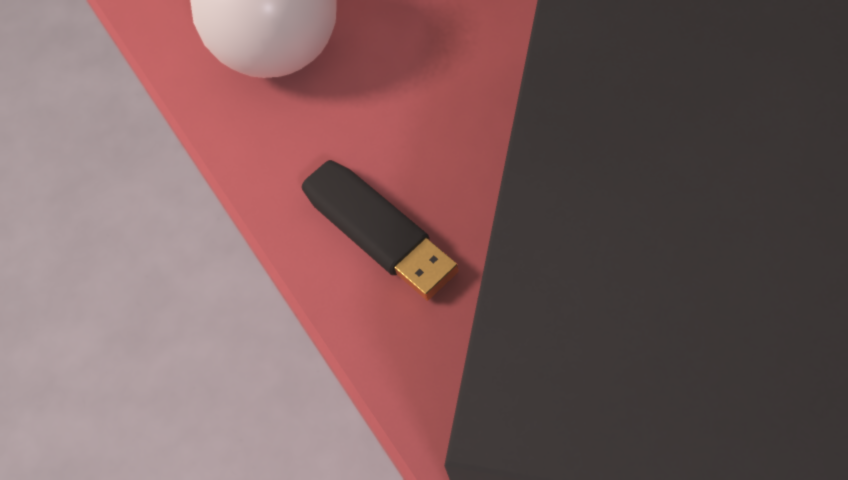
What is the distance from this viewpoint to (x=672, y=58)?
19.9cm

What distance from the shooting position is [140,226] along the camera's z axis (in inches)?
41.15

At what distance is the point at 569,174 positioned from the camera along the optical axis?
0.19 metres

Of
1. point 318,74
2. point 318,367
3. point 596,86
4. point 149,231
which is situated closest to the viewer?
point 596,86

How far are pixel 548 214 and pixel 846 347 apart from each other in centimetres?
5.9

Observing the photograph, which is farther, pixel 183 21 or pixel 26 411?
pixel 26 411

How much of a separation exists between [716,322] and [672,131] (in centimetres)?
4.3

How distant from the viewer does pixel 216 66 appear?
294 millimetres

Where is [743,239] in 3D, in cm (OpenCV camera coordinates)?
(6.1, 0.0, 17.6)

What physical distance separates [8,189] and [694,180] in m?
1.06

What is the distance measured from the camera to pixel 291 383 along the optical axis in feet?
3.05

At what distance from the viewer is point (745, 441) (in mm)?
158

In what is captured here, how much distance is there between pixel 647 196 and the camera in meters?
0.18

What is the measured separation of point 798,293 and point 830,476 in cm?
3.4

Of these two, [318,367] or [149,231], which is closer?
[318,367]

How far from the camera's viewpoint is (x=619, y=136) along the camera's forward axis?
191mm

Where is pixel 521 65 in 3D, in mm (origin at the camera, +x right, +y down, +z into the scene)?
(30, -53, 278)

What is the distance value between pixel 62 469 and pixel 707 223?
34.50 inches

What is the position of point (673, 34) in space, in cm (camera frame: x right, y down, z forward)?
(5.5, -4.5, 20.2)

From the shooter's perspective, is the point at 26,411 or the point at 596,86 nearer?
the point at 596,86

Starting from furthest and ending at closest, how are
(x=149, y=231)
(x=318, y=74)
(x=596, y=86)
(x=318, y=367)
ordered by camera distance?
1. (x=149, y=231)
2. (x=318, y=367)
3. (x=318, y=74)
4. (x=596, y=86)

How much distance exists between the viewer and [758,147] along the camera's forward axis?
18.5 centimetres

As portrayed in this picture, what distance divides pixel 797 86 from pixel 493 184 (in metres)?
0.09
